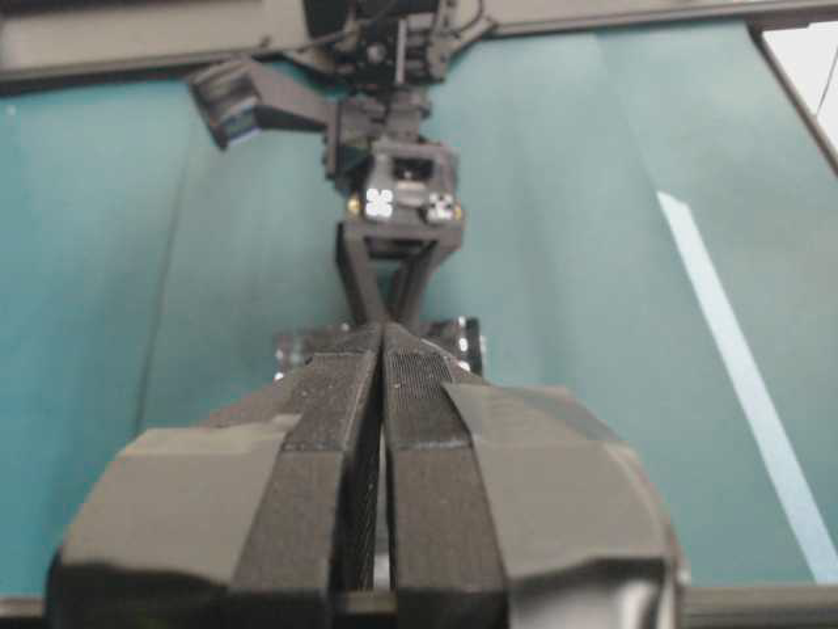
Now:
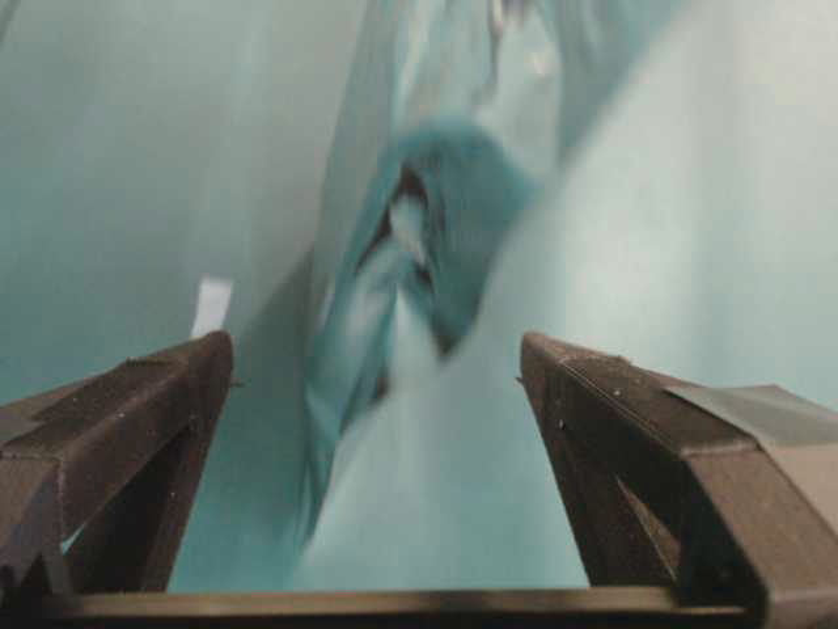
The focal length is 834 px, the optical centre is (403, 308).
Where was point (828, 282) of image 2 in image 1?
[602, 373]
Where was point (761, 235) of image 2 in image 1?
[565, 359]
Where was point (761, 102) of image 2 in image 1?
[558, 292]
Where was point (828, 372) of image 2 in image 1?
[607, 417]
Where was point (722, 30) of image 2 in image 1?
[533, 259]
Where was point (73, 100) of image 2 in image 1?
[213, 380]
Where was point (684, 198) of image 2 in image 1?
[522, 351]
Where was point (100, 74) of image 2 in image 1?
[223, 364]
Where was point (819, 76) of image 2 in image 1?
[589, 269]
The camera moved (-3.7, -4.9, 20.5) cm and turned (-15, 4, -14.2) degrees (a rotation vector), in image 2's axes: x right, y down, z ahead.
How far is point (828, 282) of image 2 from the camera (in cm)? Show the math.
In image 1: (602, 373)
Lens distortion: small
Corrected for the turn = (602, 373) rotated by (15, -4, 14.2) degrees = (548, 195)
Shift in x = 548 - 828 = -280 px
Pixels from centre = 548 - 403 = 145 px
Depth = (focal length * move right - pixels from centre * move ahead) / shift = (834 * (-3.7) - 145 * 20.5) / (-280) = (-3085.8 - 2972.5) / (-280) = -6058.3 / (-280) = 21.6 cm
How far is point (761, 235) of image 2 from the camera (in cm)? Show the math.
In image 1: (565, 359)
Lens distortion: small
Corrected for the turn = (565, 359) rotated by (15, -4, 14.2) degrees = (517, 173)
Shift in x = 517 - 761 = -244 px
Pixels from centre = 517 - 403 = 114 px
Depth = (focal length * move right - pixels from centre * move ahead) / shift = (834 * (-3.7) - 114 * 20.5) / (-244) = (-3085.8 - 2337) / (-244) = -5422.8 / (-244) = 22.2 cm
